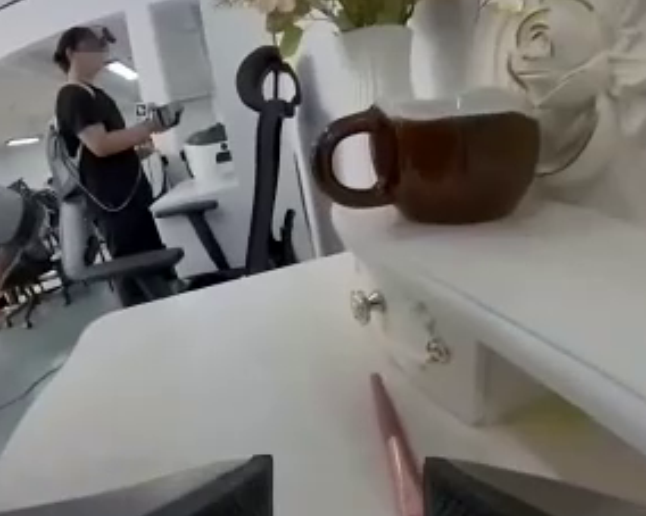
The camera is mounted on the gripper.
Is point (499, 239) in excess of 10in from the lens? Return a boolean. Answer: false
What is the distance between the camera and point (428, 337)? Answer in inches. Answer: 6.6in
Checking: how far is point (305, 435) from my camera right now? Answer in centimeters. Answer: 17.6cm
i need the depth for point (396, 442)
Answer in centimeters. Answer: 15.7cm
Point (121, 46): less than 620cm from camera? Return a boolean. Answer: true
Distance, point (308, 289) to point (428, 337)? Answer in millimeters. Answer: 193mm
